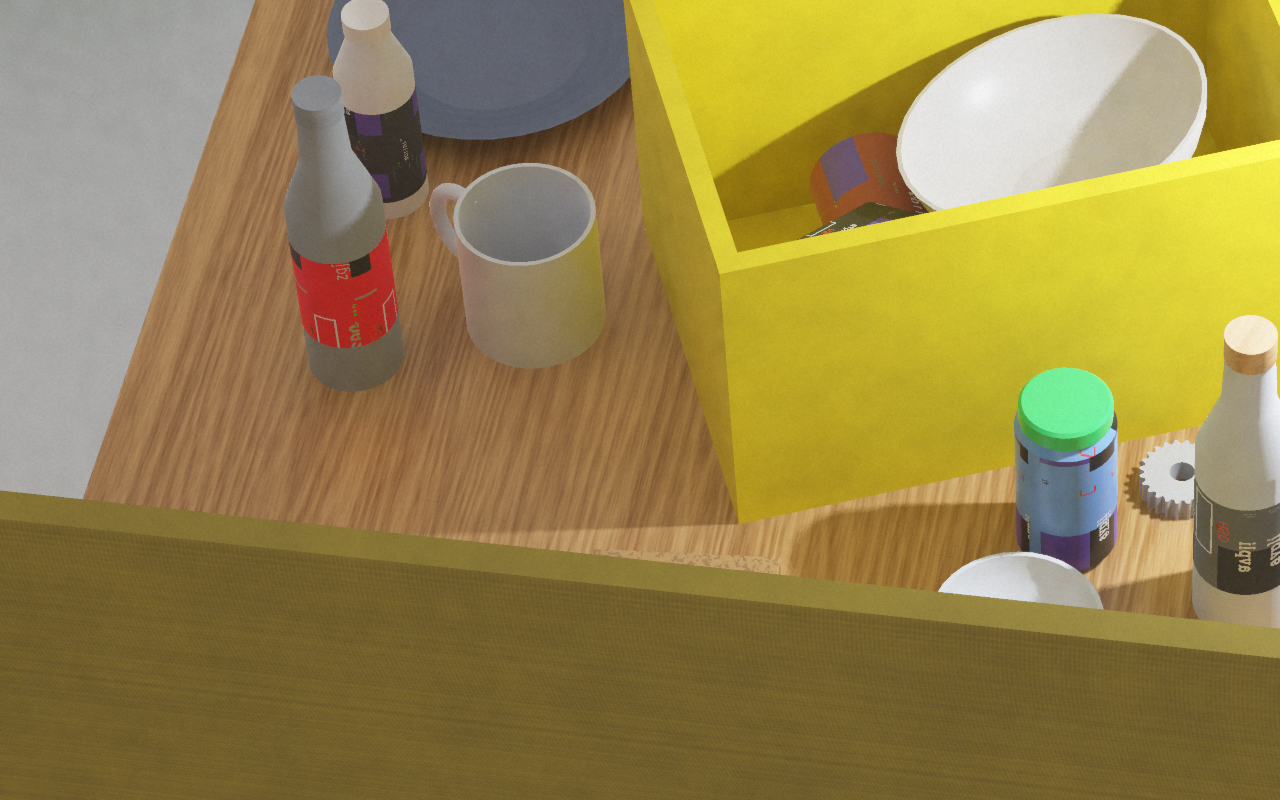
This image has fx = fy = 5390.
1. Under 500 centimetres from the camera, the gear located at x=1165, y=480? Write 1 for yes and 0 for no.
1
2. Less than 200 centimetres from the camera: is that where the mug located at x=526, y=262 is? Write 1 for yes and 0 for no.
0
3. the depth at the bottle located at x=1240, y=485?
I'd estimate 307 centimetres.
